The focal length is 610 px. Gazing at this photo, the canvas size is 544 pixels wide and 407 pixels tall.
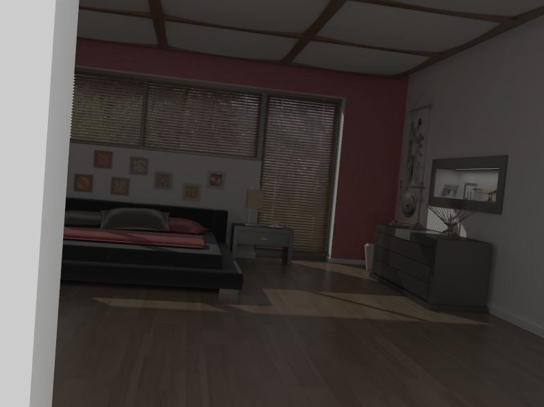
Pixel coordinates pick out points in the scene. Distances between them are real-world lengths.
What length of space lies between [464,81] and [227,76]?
2.84 m

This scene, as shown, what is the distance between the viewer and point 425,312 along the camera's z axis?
4932mm

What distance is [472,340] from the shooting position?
410 centimetres

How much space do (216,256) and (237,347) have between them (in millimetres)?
1712

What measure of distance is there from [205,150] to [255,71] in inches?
45.4

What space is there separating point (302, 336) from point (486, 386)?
119cm

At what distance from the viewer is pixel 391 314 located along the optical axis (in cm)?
476

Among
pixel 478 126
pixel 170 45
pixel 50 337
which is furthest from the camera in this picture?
pixel 170 45

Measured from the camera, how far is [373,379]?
306 cm

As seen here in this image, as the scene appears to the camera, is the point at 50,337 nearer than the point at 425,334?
Yes

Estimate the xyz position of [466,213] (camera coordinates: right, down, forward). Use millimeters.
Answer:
(1880, 92, 5779)

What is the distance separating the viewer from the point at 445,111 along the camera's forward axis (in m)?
6.50

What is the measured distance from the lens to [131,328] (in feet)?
12.1

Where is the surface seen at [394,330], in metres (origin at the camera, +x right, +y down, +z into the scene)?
(0.86, 0.89, 4.20)

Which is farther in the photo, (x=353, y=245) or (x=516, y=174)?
(x=353, y=245)

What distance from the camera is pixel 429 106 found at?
6.87m

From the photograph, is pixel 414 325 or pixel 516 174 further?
pixel 516 174

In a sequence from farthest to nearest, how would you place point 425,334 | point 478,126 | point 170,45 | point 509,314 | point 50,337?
1. point 170,45
2. point 478,126
3. point 509,314
4. point 425,334
5. point 50,337

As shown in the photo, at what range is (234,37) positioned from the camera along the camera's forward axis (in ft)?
19.9

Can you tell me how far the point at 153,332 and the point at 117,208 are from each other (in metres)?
3.21

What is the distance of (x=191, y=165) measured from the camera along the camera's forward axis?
24.0 feet

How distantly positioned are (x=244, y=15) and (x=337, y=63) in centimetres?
188

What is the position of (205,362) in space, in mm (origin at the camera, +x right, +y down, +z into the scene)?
(-342, 825, 3147)
